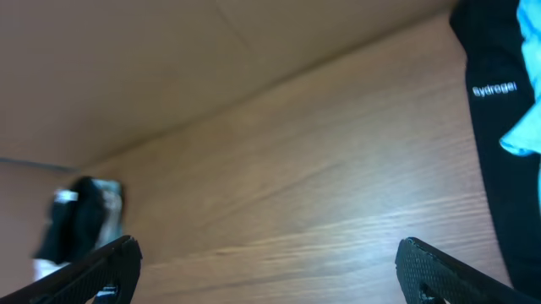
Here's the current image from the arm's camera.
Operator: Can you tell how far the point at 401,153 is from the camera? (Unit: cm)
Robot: 51.8 centimetres
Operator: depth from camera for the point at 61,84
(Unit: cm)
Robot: 57.6 centimetres
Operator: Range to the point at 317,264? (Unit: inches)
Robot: 20.3 inches
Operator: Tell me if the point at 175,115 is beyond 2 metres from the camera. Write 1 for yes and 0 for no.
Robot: 0
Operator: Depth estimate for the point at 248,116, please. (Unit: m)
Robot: 0.719 metres
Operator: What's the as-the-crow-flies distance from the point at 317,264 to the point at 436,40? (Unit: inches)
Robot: 20.3 inches
